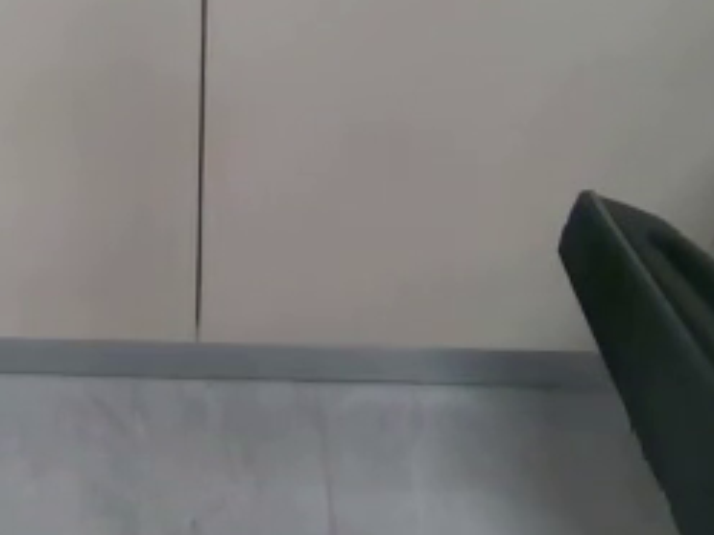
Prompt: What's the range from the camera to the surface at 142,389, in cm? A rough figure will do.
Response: around 98 cm

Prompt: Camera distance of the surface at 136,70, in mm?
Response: around 654 mm

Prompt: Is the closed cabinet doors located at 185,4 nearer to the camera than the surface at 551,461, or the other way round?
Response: the closed cabinet doors located at 185,4

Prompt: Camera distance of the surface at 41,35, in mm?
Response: around 624 mm

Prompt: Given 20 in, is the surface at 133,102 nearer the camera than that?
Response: nope

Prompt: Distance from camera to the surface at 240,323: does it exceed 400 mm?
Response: yep

